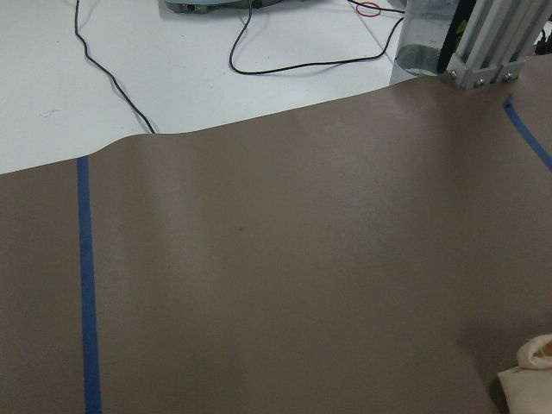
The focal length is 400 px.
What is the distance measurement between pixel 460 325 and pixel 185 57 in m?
0.523

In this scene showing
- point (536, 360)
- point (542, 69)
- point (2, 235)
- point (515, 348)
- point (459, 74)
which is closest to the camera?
point (536, 360)

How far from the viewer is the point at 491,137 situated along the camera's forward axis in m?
0.369

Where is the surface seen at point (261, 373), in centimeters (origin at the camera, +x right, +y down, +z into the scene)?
(-1.0, 10.8, 26.2)

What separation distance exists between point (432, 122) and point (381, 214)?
4.69 inches

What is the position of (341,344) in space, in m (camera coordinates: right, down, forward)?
(0.044, 0.092, 0.272)

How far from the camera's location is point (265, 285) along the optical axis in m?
0.295

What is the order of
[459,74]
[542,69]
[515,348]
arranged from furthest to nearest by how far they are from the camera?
[542,69], [459,74], [515,348]

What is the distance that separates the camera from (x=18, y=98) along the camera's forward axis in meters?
0.562

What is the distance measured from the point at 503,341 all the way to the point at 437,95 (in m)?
0.240

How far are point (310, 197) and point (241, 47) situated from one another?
377mm

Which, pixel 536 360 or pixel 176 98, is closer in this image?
pixel 536 360

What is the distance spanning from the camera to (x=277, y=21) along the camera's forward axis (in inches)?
25.68

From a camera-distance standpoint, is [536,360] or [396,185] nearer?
[536,360]

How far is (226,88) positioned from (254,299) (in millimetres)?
370

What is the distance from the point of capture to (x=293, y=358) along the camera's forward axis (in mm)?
267

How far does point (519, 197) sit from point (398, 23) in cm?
42.2

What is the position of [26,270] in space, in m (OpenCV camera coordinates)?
(-0.190, 0.046, 0.304)

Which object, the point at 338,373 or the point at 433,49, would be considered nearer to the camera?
the point at 338,373

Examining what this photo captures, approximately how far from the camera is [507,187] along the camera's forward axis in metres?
0.340

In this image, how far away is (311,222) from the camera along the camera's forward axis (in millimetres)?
324

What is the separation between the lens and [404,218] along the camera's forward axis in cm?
32.4

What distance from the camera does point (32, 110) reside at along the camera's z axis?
548mm
